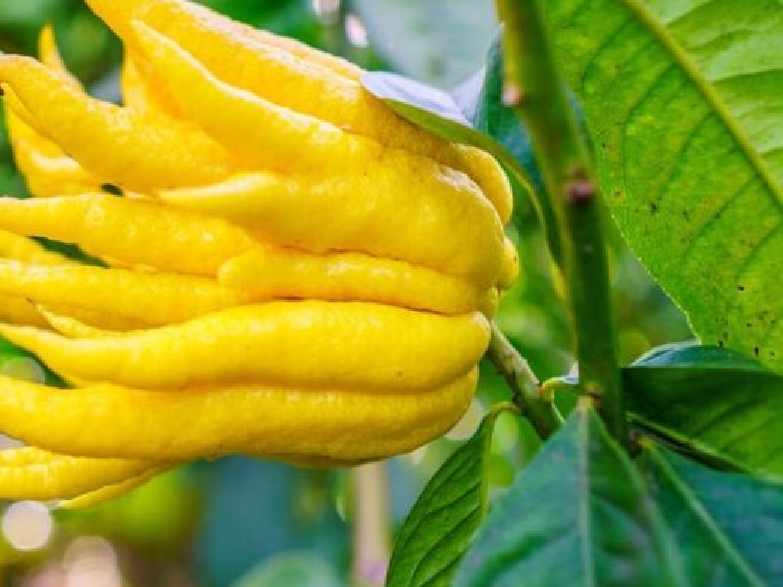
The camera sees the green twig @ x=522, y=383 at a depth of 40.1 centimeters.
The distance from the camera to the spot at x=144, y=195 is 39.3 centimeters.
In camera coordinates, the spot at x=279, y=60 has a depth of 39.0 centimeters.
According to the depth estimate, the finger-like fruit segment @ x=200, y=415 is 37.2 centimeters from the camera.
